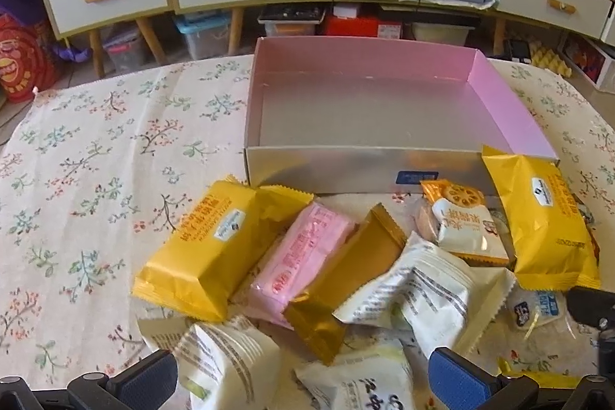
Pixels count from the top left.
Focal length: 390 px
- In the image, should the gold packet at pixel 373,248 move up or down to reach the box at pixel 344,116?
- Up
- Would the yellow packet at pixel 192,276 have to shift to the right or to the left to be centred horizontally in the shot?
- Right
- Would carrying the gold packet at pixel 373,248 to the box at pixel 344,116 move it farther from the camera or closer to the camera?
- Farther
